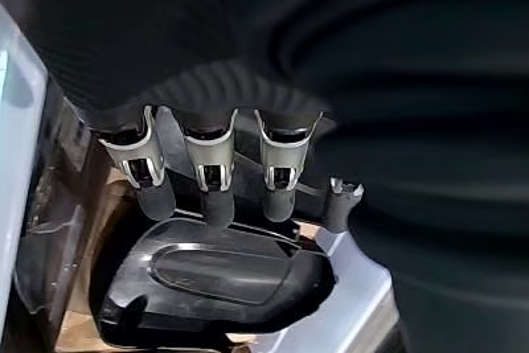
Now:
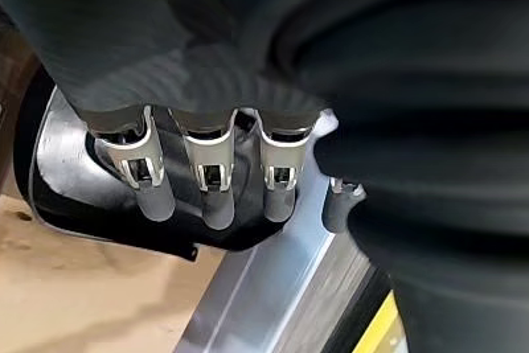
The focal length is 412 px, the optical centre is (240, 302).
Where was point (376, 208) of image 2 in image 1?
on the gripper
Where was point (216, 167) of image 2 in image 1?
on the gripper
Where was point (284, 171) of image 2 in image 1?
on the gripper
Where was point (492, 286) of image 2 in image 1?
on the gripper
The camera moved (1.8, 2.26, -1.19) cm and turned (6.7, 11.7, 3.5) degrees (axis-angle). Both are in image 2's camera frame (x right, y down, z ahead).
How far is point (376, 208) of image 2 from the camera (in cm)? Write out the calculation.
In image 1: it moves with the camera, so can't triangulate
Estimated depth ≈ 6.7 cm
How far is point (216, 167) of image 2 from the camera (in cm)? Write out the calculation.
In image 1: it moves with the camera, so can't triangulate
Estimated depth ≈ 15.0 cm
